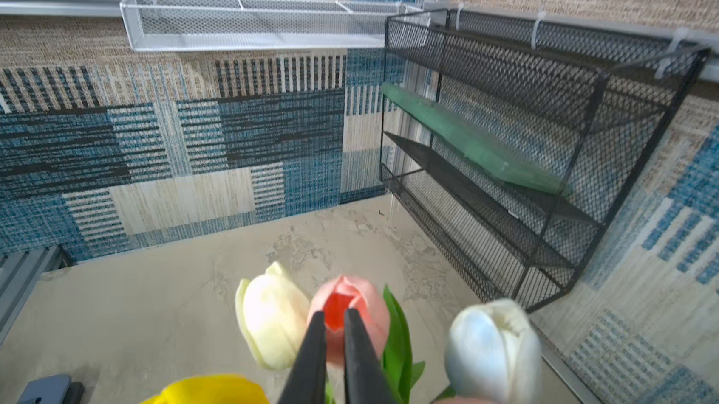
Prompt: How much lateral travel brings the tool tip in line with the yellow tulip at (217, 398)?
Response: For the yellow tulip at (217, 398): 3.6 cm to the left.

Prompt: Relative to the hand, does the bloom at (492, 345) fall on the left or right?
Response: right

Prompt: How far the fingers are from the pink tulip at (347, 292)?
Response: 1.4 cm in a straight line.

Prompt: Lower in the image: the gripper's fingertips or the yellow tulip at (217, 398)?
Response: The yellow tulip at (217, 398) is lower in the image.

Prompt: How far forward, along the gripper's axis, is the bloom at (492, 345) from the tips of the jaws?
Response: Around 0.8 cm forward.

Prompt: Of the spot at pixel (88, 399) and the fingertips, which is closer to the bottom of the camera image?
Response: The spot at pixel (88, 399) is closer to the bottom edge than the fingertips.

